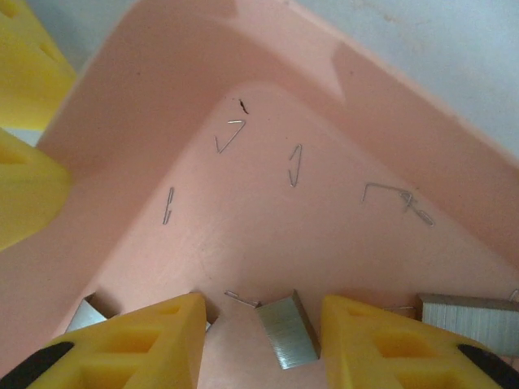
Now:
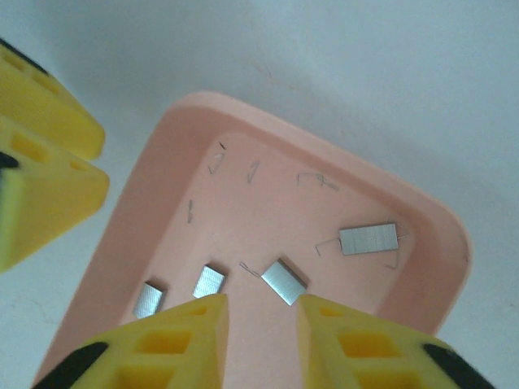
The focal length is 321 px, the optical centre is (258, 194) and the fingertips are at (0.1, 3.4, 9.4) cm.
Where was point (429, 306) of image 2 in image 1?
out of view
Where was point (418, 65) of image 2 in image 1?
out of view
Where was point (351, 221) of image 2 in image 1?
[445, 284]
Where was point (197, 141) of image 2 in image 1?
[200, 85]
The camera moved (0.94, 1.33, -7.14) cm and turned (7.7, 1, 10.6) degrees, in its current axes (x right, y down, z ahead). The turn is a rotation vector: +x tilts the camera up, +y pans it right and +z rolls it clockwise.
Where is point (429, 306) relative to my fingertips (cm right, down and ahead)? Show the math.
Match in image 1: out of view, so can't triangulate
Estimated depth ≈ 11.9 cm
Right of the camera = (x - centre x) * depth / focal length = (429 - 258) * 11.9 / 321 = 6.3 cm
Down from the camera = (y - centre y) * depth / focal length = (306 - 194) * 11.9 / 321 = 4.2 cm
Offset = (right, down, depth) - fingertips = (6.3, 4.2, 11.9) - (0.1, 3.4, 9.4) = (6.2, 0.8, 2.5) cm
Between the fingers? no
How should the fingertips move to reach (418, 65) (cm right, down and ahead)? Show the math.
Match in image 1: out of view, so can't triangulate
Estimated depth ≈ 15.3 cm
Right of the camera = (x - centre x) * depth / focal length = (418 - 258) * 15.3 / 321 = 7.6 cm
Down from the camera = (y - centre y) * depth / focal length = (65 - 194) * 15.3 / 321 = -6.1 cm
Offset = (right, down, depth) - fingertips = (7.6, -6.1, 15.3) - (0.1, 3.4, 9.4) = (7.5, -9.5, 5.9) cm
Between the fingers? no
